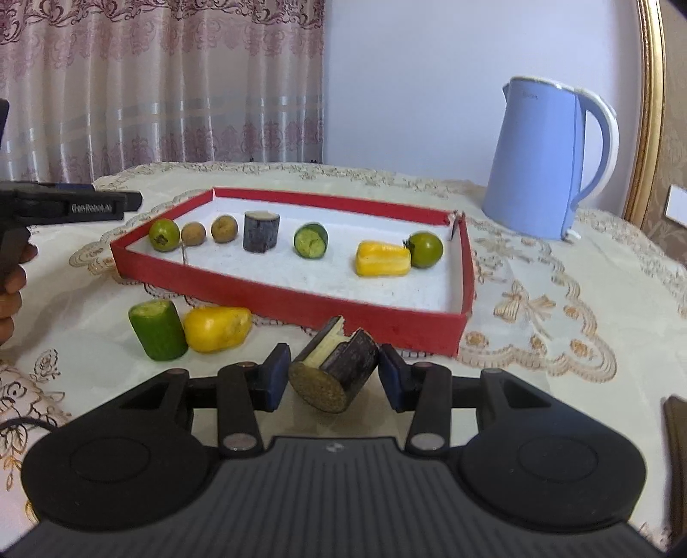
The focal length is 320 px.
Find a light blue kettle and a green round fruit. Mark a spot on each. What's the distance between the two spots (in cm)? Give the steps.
Light blue kettle: at (535, 190), depth ≈ 37.5 cm
Green round fruit: at (425, 247), depth ≈ 27.6 cm
Offset in the image plane ≈ 22.2 cm
Depth offset = 37.5 - 27.6 = 9.9 cm
Straight-line distance = √(offset in the image plane² + depth offset²) = √(22.2² + 9.9²) = 24.3 cm
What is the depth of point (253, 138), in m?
1.182
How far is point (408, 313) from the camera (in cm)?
18.5
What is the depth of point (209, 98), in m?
0.933
